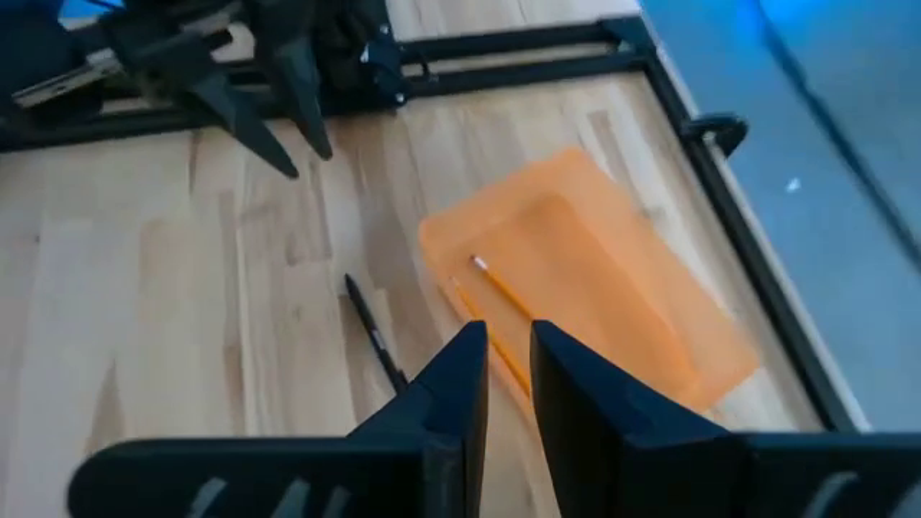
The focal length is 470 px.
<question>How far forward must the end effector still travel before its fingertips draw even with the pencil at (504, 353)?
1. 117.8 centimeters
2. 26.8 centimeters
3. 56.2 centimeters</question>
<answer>2.</answer>
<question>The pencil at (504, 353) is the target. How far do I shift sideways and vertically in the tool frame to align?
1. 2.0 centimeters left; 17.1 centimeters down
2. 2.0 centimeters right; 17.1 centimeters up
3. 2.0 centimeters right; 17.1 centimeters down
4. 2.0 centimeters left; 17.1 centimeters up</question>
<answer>3.</answer>
